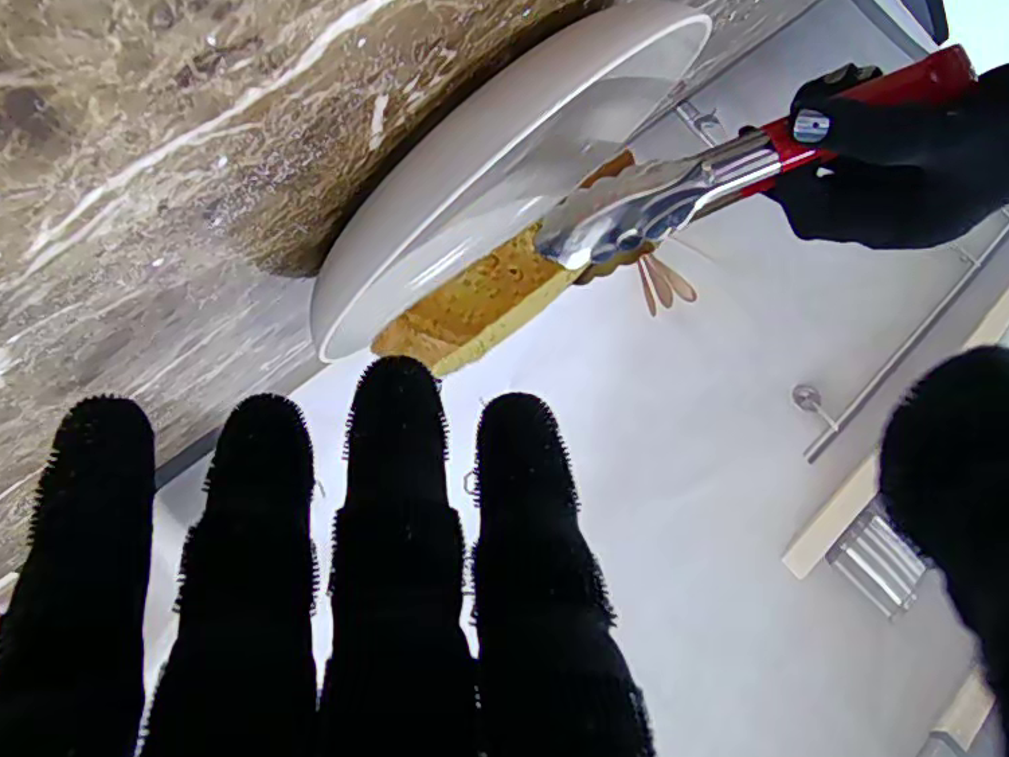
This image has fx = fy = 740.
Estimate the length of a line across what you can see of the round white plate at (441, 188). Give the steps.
Real size ~ 20.4 cm
Opposite edges: (310, 315), (688, 7)
Size in the image = sqrt((688 - 310)**2 + (315 - 7)**2) = 488 px
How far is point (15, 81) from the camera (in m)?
0.137
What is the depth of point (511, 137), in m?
0.275
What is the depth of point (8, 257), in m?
0.184
